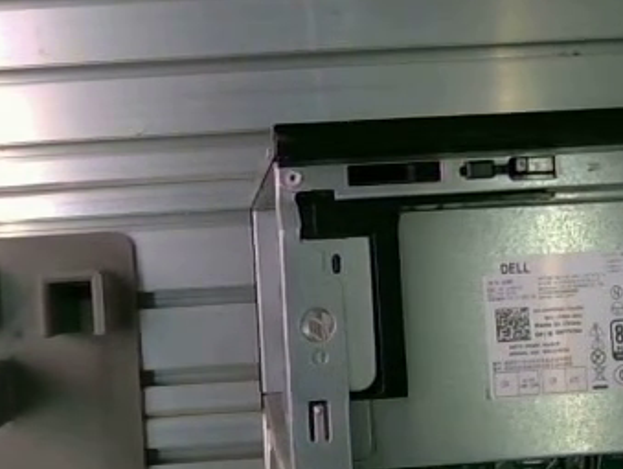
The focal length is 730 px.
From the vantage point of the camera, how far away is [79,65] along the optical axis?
370 millimetres

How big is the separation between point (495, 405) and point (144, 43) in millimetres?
257

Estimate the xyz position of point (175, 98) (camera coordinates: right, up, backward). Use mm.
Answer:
(-71, 71, -374)

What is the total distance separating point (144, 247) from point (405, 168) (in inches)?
7.60

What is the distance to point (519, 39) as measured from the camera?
399mm

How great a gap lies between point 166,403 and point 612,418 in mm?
216

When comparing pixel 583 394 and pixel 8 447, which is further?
pixel 8 447

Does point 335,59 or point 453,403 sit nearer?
point 453,403

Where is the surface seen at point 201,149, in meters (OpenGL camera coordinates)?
(-0.058, 0.044, -0.374)

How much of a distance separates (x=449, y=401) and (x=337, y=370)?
3.9 centimetres

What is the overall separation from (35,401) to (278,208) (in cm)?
21.3

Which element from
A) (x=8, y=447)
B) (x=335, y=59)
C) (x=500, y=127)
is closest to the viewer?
(x=500, y=127)

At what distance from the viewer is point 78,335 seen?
1.167 ft

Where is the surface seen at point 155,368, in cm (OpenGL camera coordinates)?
(-8.0, -6.9, -36.4)

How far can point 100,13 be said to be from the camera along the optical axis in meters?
0.372

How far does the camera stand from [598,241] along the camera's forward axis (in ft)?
0.748

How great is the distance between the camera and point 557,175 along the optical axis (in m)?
0.218

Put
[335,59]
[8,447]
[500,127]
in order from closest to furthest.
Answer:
[500,127], [8,447], [335,59]

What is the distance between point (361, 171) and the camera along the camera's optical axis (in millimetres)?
211

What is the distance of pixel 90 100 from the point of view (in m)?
0.369

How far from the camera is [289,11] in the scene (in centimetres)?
38.4

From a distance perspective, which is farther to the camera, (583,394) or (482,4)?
(482,4)

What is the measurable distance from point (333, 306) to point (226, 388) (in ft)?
0.594
